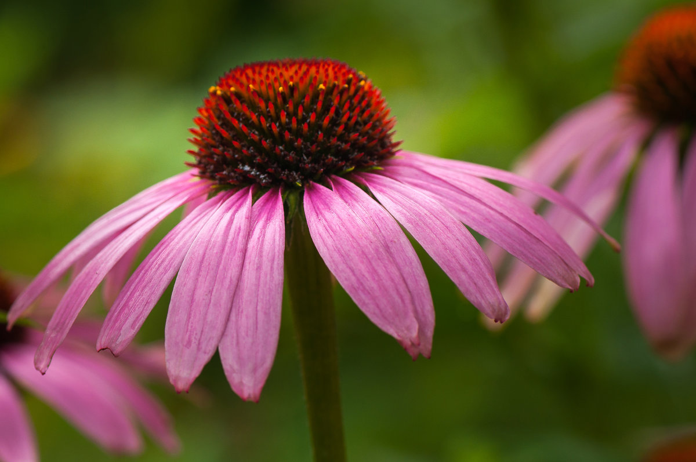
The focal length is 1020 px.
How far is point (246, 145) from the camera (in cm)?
16.3
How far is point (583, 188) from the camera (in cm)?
21.4
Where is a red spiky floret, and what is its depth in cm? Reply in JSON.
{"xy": [292, 124], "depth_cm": 16.3}
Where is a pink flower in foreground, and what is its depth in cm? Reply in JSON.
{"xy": [310, 180], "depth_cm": 15.7}
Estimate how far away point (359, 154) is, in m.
0.16
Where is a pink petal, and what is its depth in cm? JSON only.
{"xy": [657, 247], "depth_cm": 18.6}
